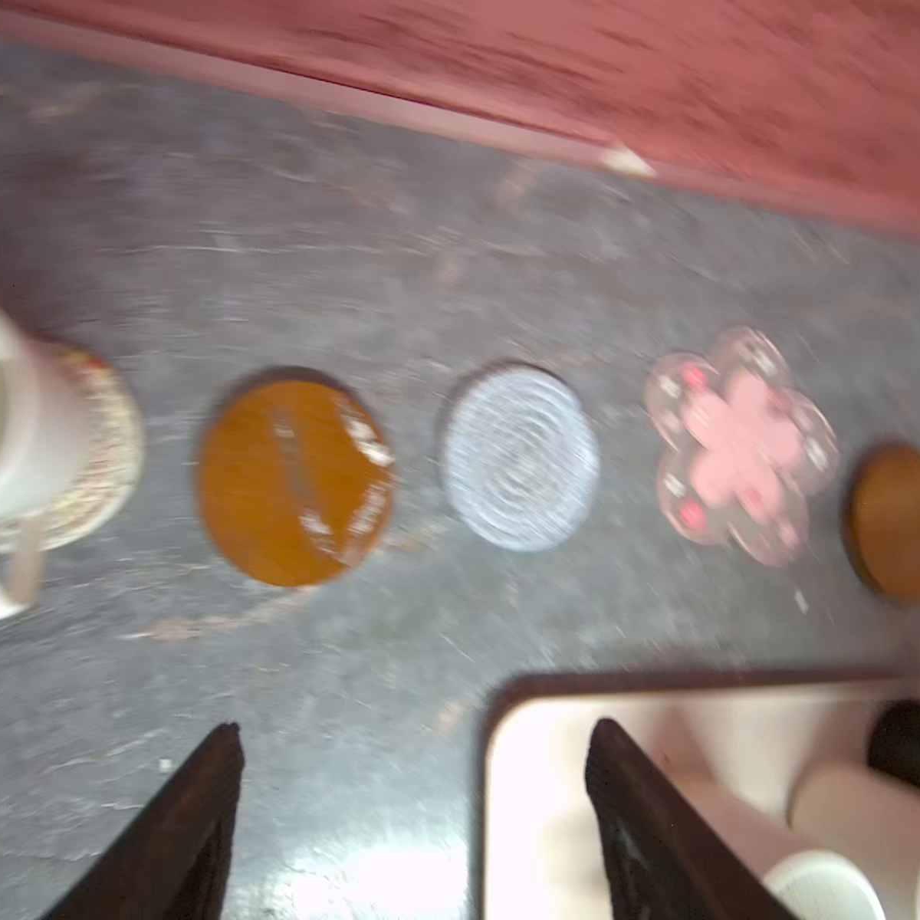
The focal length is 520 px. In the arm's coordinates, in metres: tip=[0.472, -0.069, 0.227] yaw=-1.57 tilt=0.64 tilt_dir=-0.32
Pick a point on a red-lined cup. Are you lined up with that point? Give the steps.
Red-lined cup: pixel (852, 813)
Where the gripper would land, going straight down: (332, 600)
Offset right in the picture ≈ 0.318 m
Offset up in the picture ≈ -0.127 m
Picture right, in the arm's axes = (cos(yaw), sin(yaw)) = (cos(-1.57), sin(-1.57)) = (0.001, -1.000)
Picture up, in the arm's axes = (-sin(yaw), cos(yaw)) = (1.000, 0.001)
Move = offset right * picture right + offset up * picture up = 0.318 * (0.001, -1.000) + (-0.127) * (1.000, 0.001) = (-0.127, -0.318) m
Goal = tip + move = (0.472, -0.069) + (-0.127, -0.318) = (0.345, -0.387) m
Length of the move = sqrt((-0.127)^2 + (-0.318)^2) = 0.342 m
Lined up (within 0.02 m)? 0.342 >= 0.02, so no
